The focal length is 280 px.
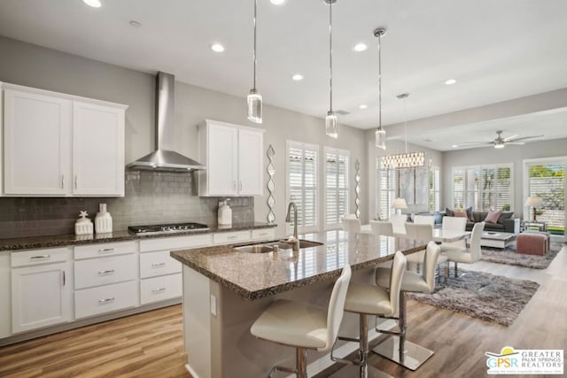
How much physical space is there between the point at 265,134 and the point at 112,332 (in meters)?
3.57

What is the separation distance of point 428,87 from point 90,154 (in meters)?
4.66

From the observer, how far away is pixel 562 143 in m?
8.00

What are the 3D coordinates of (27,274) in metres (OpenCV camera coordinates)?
(-2.38, 0.80, 2.58)

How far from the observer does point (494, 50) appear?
313 centimetres

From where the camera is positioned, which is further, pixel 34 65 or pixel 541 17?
pixel 34 65

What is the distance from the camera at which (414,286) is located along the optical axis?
2.19 metres

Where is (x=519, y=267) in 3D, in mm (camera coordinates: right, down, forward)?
(4405, 1471, 5199)

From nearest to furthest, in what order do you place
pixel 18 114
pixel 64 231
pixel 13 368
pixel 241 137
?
1. pixel 13 368
2. pixel 18 114
3. pixel 64 231
4. pixel 241 137

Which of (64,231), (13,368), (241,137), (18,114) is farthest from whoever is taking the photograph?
(241,137)

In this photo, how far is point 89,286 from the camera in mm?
2891

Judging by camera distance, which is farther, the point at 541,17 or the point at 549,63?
the point at 549,63

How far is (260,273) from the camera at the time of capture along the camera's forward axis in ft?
5.22

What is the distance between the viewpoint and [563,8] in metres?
2.43

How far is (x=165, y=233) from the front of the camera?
3.31 metres

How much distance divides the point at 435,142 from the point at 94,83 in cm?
891

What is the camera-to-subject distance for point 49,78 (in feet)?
10.3

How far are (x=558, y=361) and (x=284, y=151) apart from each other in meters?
4.32

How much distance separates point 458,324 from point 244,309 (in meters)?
2.51

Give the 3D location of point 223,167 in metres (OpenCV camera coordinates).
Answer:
(-0.88, -0.31, 4.10)

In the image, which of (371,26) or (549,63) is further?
(549,63)

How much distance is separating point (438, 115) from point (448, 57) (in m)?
2.70

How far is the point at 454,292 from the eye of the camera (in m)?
3.88
